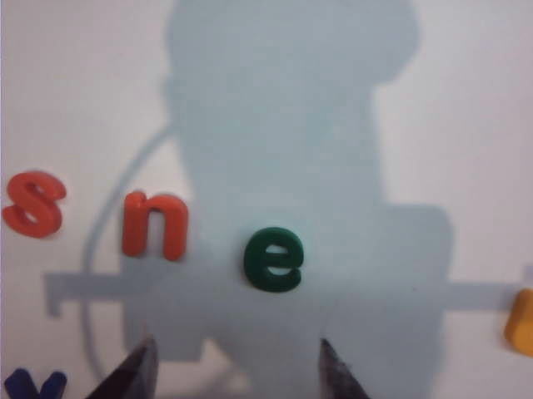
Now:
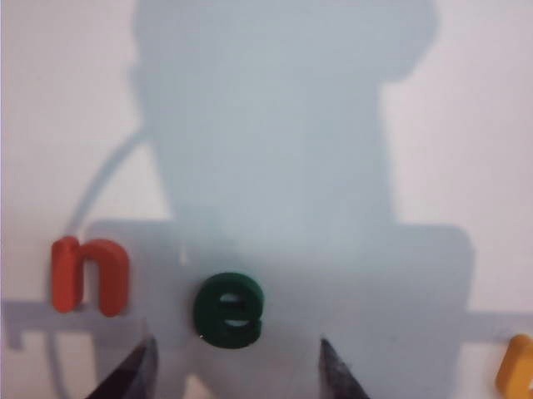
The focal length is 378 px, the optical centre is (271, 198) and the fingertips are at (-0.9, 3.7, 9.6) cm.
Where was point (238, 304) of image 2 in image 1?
[281, 254]
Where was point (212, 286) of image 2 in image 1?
[260, 237]
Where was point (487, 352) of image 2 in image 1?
[495, 306]
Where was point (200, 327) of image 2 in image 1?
[248, 272]
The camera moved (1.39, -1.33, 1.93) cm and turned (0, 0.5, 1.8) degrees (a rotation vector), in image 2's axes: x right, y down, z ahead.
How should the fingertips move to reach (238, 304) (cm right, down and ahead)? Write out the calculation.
In image 1: (281, 254)
Lens distortion: small
Without the rotation = (281, 254) rotated by (0, -0.5, -1.8) degrees = (279, 254)
Parallax in y = 254 − 304 = -50 px
Pixels from centre = 254 − 198 = 56 px
Depth = (focal length × move down − pixels from centre × move ahead) ÷ parallax = (378 × (-1.33) − 56 × 1.93) ÷ (-50) = (-502.74 − 108.08) ÷ (-50) = -610.82 ÷ (-50) = 12.2 cm
Right of the camera = (x − centre x) × depth ÷ focal length = (238 − 271) × 12.2 ÷ 378 = -1.1 cm
Down from the camera = (y − centre y) × depth ÷ focal length = (304 − 198) × 12.2 ÷ 378 = 3.4 cm
Offset = (right, down, depth) − fingertips = (-1.1, 3.4, 12.2) − (-0.9, 3.7, 9.6) = (-0.2, -0.3, 2.6) cm
Would closing now pinch that exact spot? no
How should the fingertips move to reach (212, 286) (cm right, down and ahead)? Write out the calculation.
In image 1: (260, 237)
Lens distortion: small
Without the rotation = (260, 237) rotated by (0, -0.5, -1.8) degrees = (258, 237)
Parallax in y = 237 − 286 = -49 px
Pixels from centre = 237 − 198 = 39 px
Depth = (focal length × move down − pixels from centre × move ahead) ÷ parallax = (378 × (-1.33) − 39 × 1.93) ÷ (-49) = (-502.74 − 75.27) ÷ (-49) = -578.01 ÷ (-49) = 11.8 cm
Right of the camera = (x − centre x) × depth ÷ focal length = (212 − 271) × 11.8 ÷ 378 = -1.8 cm
Down from the camera = (y − centre y) × depth ÷ focal length = (286 − 198) × 11.8 ÷ 378 = 2.7 cm
Offset = (right, down, depth) − fingertips = (-1.8, 2.7, 11.8) − (-0.9, 3.7, 9.6) = (-0.9, -1.0, 2.2) cm
Would closing now pinch that exact spot? no
